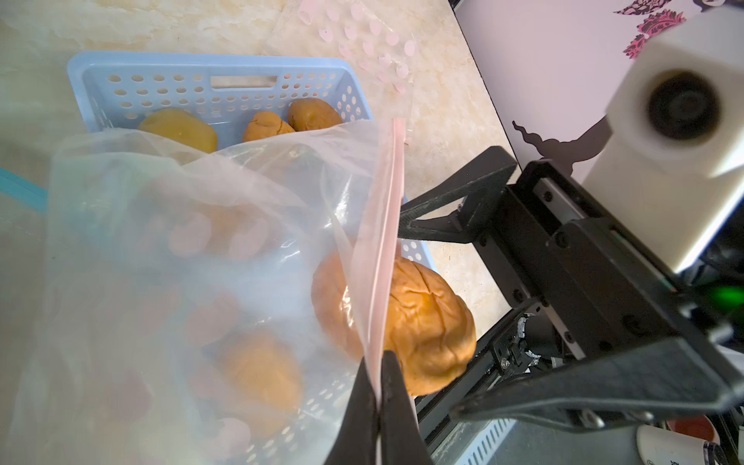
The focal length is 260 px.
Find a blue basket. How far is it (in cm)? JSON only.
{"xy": [200, 64], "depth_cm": 23.7}
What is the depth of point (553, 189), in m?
0.146
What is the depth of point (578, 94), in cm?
59.0
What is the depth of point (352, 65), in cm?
44.3
